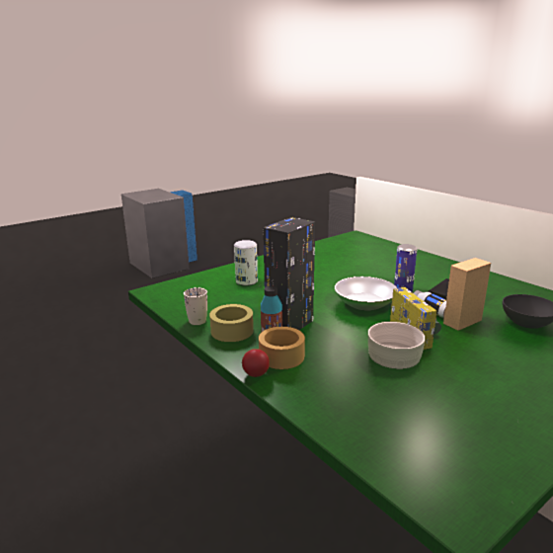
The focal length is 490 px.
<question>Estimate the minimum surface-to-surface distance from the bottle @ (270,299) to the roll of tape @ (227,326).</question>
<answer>Roughly 2.7 cm.</answer>
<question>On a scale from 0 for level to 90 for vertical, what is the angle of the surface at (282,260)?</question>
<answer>Roughly 90 deg.</answer>
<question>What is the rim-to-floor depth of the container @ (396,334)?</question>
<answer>Roughly 4.8 cm.</answer>
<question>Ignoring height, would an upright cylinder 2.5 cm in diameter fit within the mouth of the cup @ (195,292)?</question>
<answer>Yes.</answer>
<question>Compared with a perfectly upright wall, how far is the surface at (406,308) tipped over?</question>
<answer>Roughly 0 deg.</answer>
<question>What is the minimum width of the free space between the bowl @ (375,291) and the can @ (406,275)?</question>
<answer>Roughly 3.5 cm.</answer>
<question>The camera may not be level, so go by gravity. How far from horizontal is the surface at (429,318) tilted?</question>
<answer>Roughly 90 deg.</answer>
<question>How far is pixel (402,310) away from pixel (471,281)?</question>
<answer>Roughly 17.4 cm.</answer>
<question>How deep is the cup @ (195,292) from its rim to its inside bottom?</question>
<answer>Roughly 7.7 cm.</answer>
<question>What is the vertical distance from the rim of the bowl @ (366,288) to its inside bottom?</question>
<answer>Roughly 3.6 cm.</answer>
